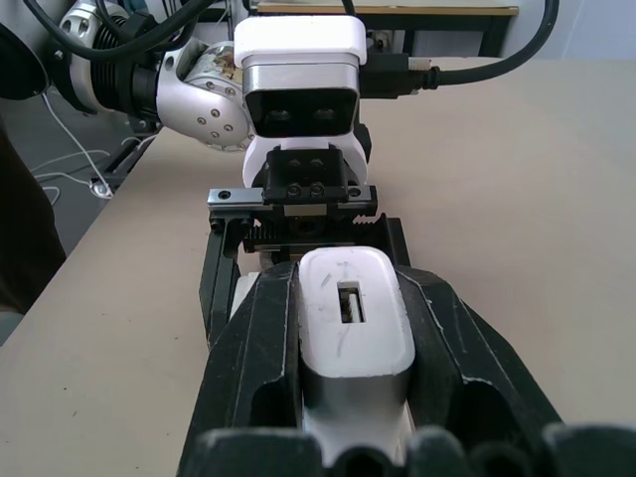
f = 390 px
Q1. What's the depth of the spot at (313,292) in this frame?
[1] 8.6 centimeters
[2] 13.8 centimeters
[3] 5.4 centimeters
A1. [1] 8.6 centimeters

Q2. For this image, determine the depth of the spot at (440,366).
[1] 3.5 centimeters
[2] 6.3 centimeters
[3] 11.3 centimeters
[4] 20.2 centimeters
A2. [2] 6.3 centimeters

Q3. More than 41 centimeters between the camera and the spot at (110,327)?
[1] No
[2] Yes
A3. [1] No

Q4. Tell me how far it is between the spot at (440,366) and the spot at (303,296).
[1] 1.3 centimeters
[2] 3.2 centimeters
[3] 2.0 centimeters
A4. [2] 3.2 centimeters

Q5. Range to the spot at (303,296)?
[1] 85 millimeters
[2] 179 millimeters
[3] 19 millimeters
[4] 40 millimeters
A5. [1] 85 millimeters

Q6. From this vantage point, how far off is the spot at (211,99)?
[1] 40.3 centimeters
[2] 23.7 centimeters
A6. [2] 23.7 centimeters

